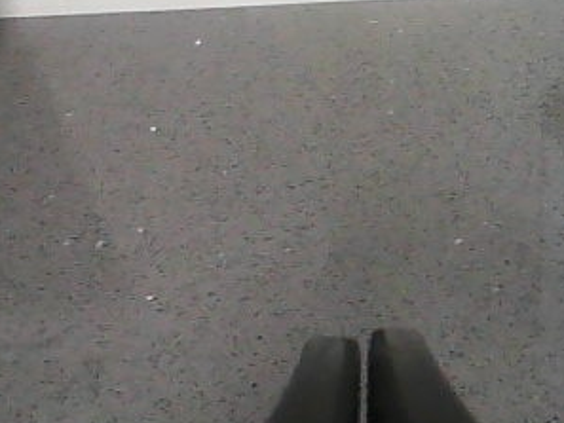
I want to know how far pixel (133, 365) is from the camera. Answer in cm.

43cm

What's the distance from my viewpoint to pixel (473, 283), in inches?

18in

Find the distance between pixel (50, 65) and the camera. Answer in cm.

65cm

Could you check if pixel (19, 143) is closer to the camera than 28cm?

No

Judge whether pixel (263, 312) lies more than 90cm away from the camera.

No

